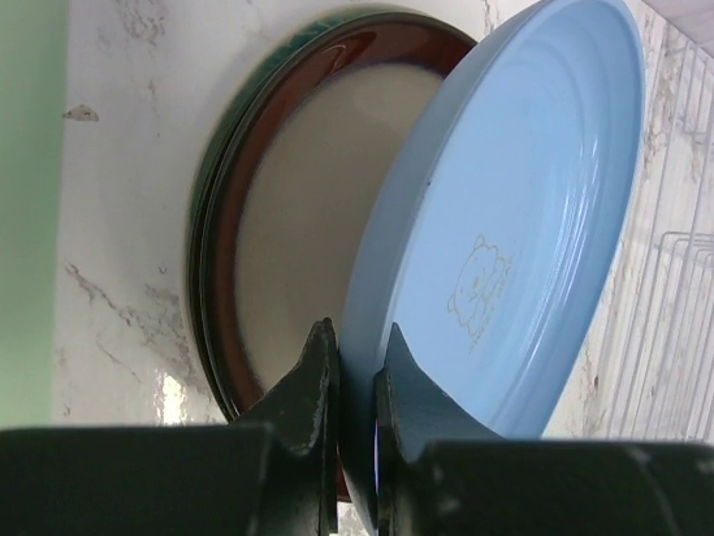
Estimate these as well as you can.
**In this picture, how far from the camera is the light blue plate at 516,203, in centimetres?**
20.0

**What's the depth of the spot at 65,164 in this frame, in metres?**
0.178

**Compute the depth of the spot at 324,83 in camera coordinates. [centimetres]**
19.3

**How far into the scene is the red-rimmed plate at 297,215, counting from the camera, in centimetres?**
19.9

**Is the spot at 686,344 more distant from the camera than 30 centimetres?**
yes

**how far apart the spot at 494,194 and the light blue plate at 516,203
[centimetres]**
1.9

